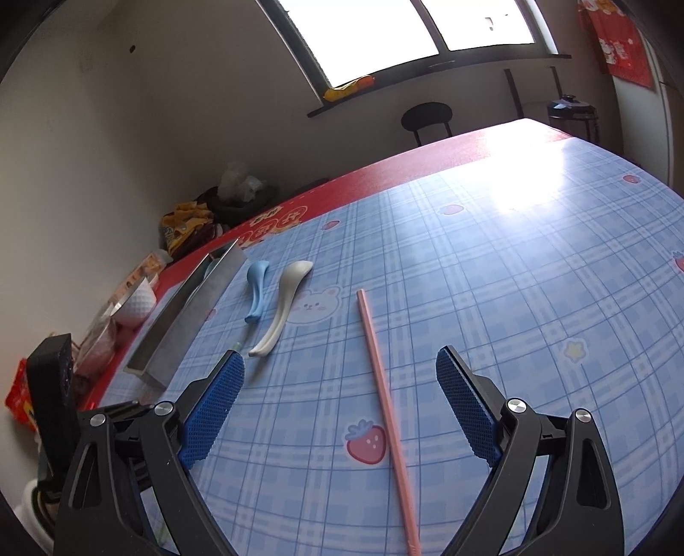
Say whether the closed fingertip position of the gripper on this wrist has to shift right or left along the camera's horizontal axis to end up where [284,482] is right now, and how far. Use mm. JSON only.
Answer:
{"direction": "left", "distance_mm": 34}

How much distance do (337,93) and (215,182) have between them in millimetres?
831

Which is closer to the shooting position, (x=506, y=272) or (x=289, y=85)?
(x=506, y=272)

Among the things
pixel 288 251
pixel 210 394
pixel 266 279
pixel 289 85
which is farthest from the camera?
pixel 289 85

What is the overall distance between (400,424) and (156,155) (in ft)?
5.13

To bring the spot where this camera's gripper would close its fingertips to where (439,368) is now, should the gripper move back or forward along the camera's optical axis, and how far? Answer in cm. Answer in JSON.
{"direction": "back", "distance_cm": 2.2}

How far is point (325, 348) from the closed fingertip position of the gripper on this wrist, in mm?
78

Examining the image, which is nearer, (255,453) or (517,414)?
(517,414)

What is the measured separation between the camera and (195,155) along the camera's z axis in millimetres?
1223

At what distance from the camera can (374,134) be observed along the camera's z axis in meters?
1.11

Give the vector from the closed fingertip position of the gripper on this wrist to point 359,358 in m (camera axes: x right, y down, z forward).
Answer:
(0.014, 0.016, 0.053)

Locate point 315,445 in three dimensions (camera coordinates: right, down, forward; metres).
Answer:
(-0.014, 0.101, 0.143)

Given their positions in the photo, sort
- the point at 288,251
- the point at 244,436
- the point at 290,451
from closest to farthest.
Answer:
the point at 290,451 < the point at 244,436 < the point at 288,251

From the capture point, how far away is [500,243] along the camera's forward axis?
0.20 meters

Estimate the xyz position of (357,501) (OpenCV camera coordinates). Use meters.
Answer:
(0.011, 0.115, 0.104)

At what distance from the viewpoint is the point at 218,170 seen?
1278mm

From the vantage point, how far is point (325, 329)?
8.75 inches

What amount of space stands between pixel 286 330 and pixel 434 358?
14.3cm

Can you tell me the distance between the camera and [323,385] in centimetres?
17.8

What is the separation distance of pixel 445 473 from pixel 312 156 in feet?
4.41

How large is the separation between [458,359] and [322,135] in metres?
1.30

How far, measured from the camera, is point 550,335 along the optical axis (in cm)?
11.9

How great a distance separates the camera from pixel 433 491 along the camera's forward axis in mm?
93

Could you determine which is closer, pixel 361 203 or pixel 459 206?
pixel 459 206

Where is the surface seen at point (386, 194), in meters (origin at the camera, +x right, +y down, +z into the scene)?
(0.075, -0.139, 0.388)

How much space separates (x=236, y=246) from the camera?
43.3 centimetres

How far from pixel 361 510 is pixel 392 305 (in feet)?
0.50
